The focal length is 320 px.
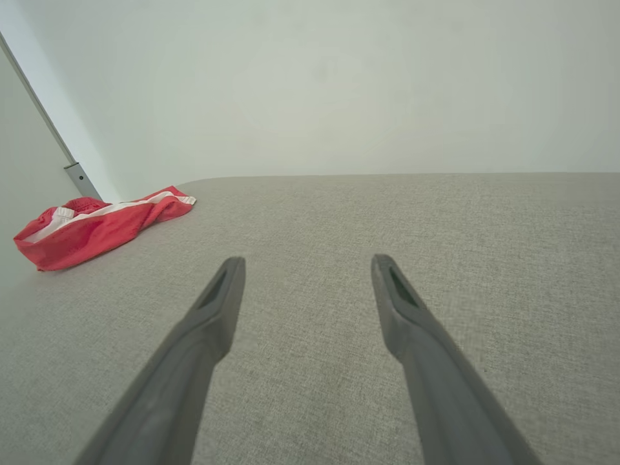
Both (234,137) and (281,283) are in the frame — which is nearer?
(281,283)

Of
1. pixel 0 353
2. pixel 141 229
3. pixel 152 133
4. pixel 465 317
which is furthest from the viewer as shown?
pixel 152 133

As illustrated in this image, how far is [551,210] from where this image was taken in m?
0.253

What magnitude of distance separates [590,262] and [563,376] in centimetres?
9.4

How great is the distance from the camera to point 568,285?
181mm

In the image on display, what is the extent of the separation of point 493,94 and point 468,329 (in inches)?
16.42

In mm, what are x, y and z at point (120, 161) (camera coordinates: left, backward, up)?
(594, -1022, 222)

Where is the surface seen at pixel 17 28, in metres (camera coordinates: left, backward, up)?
(0.785, -0.861, 0.549)

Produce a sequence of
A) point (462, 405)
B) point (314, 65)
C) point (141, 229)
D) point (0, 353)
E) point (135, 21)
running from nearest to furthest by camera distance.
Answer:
point (462, 405)
point (0, 353)
point (141, 229)
point (314, 65)
point (135, 21)

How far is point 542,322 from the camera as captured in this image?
166mm

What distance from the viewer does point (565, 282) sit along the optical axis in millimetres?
184

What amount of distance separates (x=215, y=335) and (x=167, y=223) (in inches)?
15.25

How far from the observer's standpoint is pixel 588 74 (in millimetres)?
393

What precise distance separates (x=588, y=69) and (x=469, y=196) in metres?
0.276

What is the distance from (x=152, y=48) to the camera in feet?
2.396

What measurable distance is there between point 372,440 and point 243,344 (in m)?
0.104

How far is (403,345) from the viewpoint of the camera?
79 millimetres

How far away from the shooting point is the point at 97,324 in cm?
28.0

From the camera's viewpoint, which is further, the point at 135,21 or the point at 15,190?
the point at 15,190

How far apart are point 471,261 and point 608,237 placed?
0.097 meters

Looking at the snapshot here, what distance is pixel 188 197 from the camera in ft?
1.567

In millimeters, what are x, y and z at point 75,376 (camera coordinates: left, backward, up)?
(183, -238, -112)

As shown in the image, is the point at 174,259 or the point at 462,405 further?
the point at 174,259
